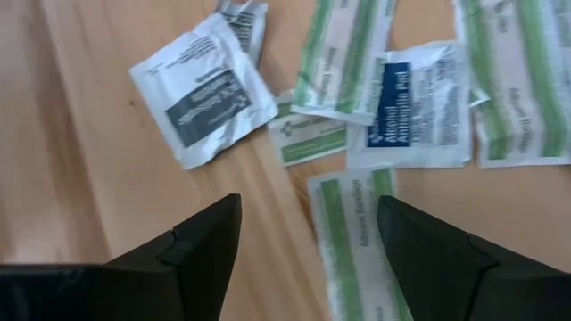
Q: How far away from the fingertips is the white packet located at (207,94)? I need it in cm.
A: Around 7.3 centimetres
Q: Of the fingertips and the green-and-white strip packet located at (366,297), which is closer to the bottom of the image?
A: The green-and-white strip packet located at (366,297)
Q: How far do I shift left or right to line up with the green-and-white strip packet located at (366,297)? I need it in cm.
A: Right by 2.2 centimetres
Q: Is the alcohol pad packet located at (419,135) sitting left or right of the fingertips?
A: Right
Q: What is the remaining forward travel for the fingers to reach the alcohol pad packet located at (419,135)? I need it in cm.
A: Around 2.1 centimetres
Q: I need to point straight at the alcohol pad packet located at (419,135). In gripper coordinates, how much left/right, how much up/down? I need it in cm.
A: Right by 4.5 centimetres, up by 2.5 centimetres
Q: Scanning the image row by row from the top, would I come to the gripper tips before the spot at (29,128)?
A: No
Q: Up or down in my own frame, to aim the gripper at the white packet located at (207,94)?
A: Up
